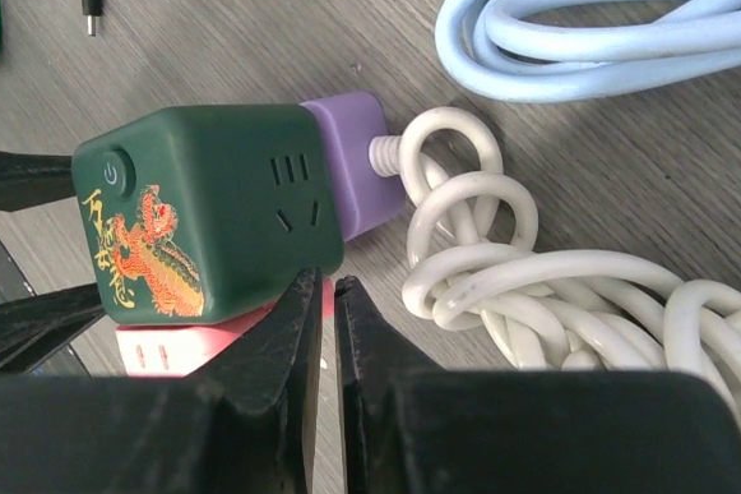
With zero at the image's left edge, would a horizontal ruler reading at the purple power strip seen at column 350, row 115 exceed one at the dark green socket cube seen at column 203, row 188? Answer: yes
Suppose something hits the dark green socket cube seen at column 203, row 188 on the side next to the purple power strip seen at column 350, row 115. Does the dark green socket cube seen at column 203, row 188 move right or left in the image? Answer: left
